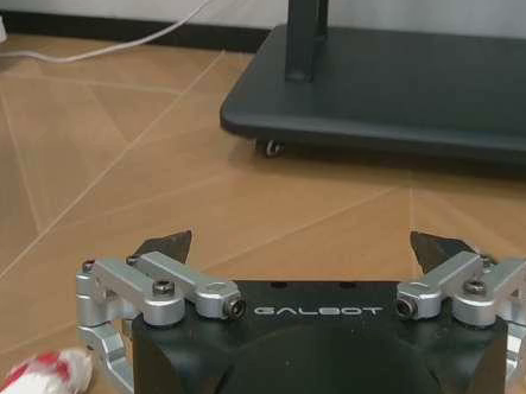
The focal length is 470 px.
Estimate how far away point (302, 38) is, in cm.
65.0
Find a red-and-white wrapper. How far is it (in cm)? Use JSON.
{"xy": [43, 386], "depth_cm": 30.2}
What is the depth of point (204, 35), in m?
1.037
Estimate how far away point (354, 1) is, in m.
0.936
